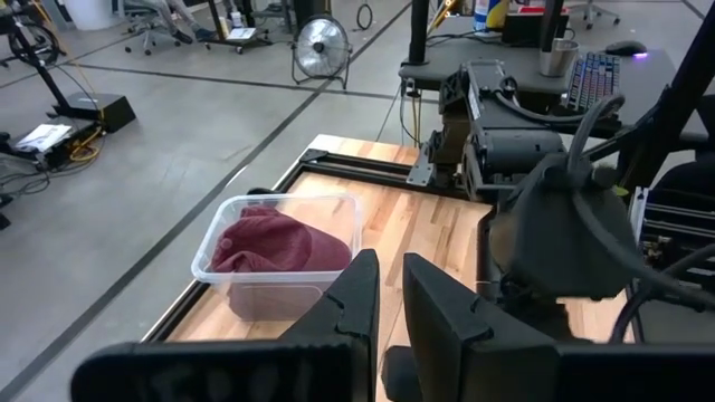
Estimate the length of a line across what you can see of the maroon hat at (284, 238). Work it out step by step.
True size ≈ 19.7 cm
Opposite edges: (218, 238), (337, 238)
Size in pixels = 337 - 218 = 119 px
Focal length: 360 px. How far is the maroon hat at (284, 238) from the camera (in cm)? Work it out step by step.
Distance = focal length × true size / size in pixels = 360 × 19.7 / 119 = 59.6 cm
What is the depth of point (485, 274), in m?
0.269
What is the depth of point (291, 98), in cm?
326.0
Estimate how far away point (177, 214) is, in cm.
219.9
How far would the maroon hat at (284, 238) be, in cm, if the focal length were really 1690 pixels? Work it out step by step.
Distance = focal length × true size / size in pixels = 1690 × 19.7 / 119 = 279.8 cm
